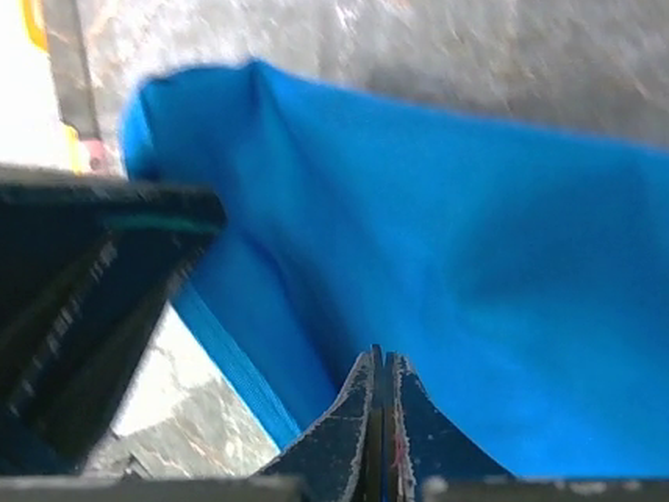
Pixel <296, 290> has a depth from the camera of 19.4 cm.
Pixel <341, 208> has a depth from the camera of 17.8 cm.
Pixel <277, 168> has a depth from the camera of 18.2 cm.
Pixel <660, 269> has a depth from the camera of 11.7 cm.
